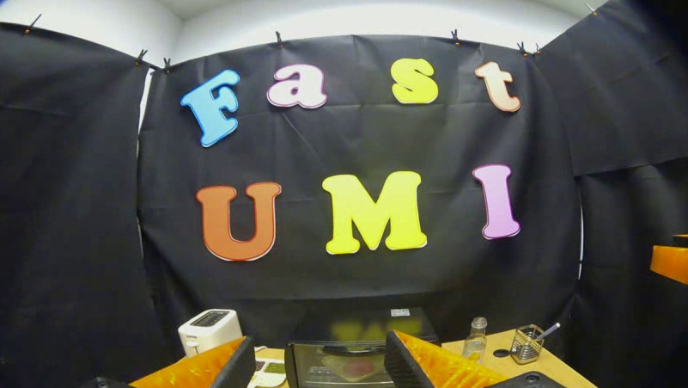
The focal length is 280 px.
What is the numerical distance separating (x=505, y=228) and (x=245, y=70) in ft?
3.829

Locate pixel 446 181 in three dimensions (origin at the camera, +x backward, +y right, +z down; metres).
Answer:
(-0.863, 0.337, -0.050)

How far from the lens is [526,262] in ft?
2.568

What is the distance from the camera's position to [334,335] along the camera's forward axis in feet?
1.624

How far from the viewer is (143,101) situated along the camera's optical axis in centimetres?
89.9

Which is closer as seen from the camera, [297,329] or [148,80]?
[297,329]

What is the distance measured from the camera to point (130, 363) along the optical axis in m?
0.546

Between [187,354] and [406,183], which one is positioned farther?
[406,183]

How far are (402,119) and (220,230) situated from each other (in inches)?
29.44

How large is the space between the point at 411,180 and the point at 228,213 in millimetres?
611

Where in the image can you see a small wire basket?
(526, 342)

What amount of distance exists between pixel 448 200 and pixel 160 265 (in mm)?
1046

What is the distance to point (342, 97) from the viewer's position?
923 mm

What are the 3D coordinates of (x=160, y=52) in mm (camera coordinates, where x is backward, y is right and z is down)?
(-941, -857, -823)

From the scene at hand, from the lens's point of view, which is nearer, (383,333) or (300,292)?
(383,333)

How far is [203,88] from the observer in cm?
92.5

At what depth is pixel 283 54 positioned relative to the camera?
0.966 m

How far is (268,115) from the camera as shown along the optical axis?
913mm
